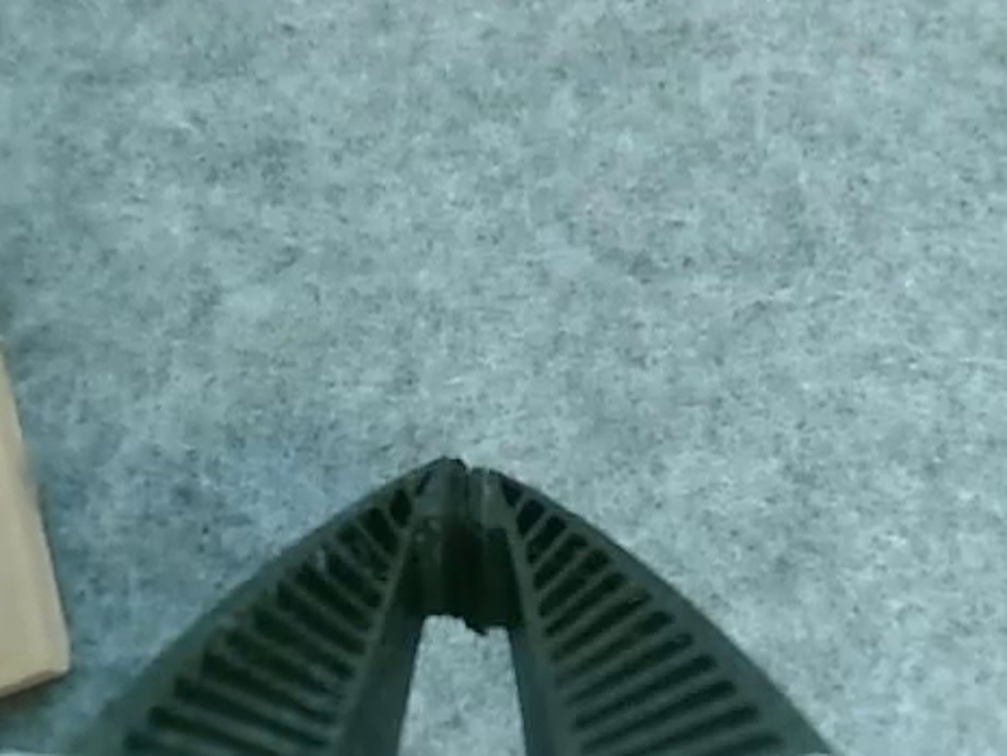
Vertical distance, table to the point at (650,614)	5.5 cm
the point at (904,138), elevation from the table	0.0 cm
